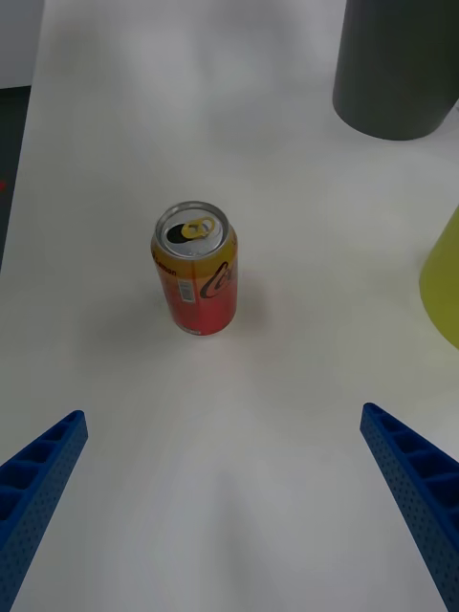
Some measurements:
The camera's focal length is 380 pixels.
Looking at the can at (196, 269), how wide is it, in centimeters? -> Approximately 6.3 centimeters.
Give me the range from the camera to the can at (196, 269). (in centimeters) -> About 26.9 centimeters from the camera.
